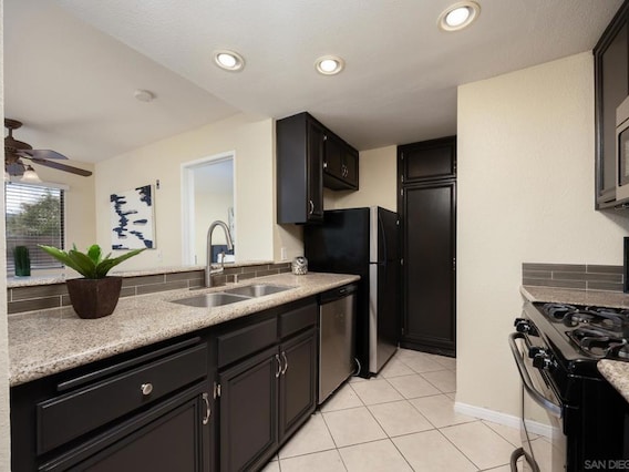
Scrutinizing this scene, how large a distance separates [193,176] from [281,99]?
5.50 feet

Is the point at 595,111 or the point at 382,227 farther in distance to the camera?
the point at 382,227

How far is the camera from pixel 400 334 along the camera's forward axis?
3.12 meters

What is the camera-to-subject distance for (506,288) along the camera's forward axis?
1.80 metres

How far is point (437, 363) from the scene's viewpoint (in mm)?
2703

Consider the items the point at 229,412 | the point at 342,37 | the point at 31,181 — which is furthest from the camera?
the point at 31,181

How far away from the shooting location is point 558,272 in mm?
1666

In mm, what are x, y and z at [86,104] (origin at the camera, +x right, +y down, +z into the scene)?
(-2158, -1244, 2567)

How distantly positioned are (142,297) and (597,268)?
2.63 meters

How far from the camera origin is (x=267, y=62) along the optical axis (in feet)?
5.43

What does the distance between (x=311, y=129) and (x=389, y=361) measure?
7.80 feet

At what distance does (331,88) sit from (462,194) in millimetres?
1202

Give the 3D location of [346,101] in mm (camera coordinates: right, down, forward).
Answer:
(248, -1061, 2144)

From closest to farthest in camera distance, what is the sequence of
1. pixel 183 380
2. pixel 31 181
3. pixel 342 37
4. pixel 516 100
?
1. pixel 183 380
2. pixel 342 37
3. pixel 516 100
4. pixel 31 181

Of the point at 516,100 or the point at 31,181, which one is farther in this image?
the point at 31,181

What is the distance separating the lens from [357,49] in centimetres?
155

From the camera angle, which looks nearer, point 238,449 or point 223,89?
point 238,449

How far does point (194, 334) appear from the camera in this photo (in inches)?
42.4

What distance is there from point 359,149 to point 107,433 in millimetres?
3183

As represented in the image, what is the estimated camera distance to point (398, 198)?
314 cm

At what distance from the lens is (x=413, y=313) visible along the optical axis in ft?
10.0

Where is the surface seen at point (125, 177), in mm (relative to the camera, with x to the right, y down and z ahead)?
(-2741, -844, 3931)

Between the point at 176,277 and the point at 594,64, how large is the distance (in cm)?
280
